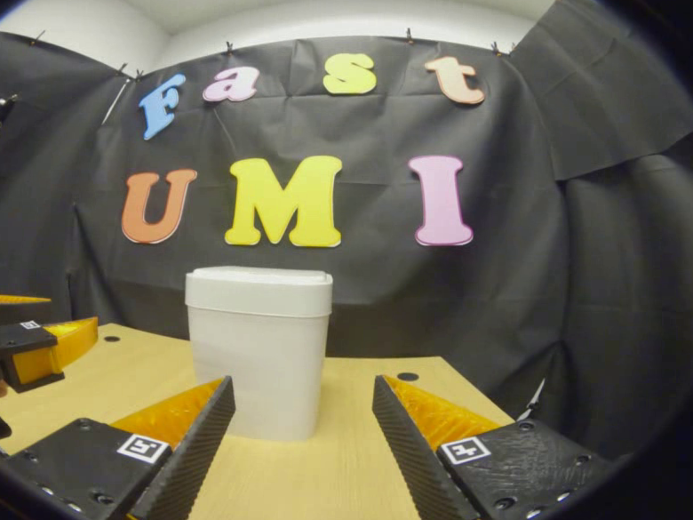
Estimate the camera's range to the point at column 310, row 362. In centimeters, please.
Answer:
35.4 cm
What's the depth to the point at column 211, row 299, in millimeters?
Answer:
328 mm
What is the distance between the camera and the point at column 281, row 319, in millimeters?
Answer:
336 mm
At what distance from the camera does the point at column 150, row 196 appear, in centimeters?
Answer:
81.7 cm
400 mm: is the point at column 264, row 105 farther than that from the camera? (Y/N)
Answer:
Y
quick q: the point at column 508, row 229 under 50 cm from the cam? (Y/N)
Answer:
N
